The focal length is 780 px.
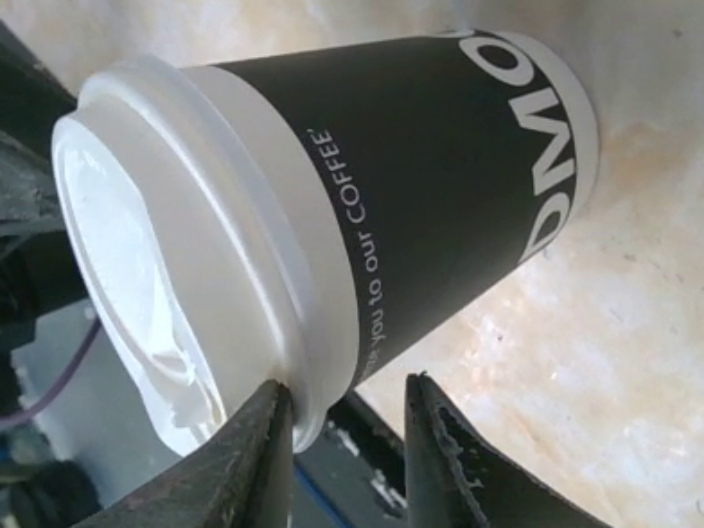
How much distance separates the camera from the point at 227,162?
13.4cm

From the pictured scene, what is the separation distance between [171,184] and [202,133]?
0.010 m

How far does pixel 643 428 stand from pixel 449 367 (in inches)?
3.22

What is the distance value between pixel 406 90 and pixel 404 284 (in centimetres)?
4.3

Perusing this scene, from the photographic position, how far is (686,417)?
0.215 metres

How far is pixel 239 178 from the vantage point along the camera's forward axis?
13.4 cm

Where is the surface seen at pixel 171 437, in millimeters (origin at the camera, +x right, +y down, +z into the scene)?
(-41, 40, 178)

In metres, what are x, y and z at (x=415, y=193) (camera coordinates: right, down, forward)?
(0.013, -0.014, 0.156)

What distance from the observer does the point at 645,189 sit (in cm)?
19.9

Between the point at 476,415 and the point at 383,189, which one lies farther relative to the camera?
the point at 476,415

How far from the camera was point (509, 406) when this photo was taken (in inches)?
10.76

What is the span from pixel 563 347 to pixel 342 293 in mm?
123

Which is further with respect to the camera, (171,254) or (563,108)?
(563,108)

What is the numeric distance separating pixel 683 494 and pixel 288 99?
16.7 cm

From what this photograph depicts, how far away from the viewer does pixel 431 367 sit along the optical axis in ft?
0.987

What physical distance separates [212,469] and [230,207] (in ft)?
0.165

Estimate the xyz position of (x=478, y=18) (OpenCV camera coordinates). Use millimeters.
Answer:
(36, -69, 221)

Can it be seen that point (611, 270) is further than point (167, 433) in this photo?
Yes

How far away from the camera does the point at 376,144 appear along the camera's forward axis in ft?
0.505

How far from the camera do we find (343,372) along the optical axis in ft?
0.490

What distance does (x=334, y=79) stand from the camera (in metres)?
0.160

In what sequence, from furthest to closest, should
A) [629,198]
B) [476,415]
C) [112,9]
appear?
[112,9] > [476,415] > [629,198]

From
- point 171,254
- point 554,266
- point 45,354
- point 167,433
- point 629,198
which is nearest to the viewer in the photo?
point 171,254
